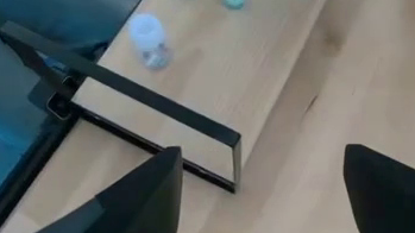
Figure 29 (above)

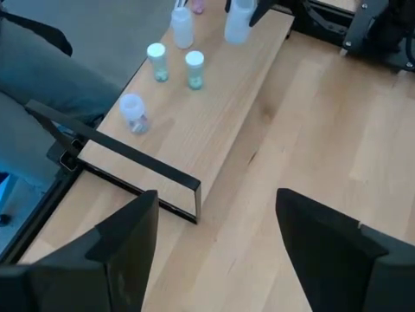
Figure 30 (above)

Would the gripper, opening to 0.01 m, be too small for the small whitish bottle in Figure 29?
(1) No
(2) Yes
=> 2
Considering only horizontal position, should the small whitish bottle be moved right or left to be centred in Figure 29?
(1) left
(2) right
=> 2
